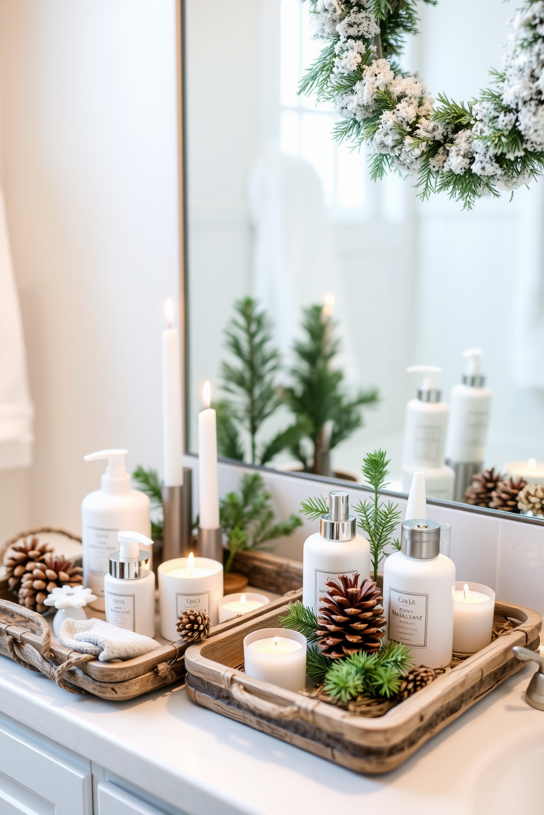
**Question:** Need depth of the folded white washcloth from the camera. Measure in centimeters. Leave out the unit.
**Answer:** 117

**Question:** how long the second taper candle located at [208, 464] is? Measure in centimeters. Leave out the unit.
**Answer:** 17

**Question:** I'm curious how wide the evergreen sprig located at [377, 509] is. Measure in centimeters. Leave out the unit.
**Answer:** 5

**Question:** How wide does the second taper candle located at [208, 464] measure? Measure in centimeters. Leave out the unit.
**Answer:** 2

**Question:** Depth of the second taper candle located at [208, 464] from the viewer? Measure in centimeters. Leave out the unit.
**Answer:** 137

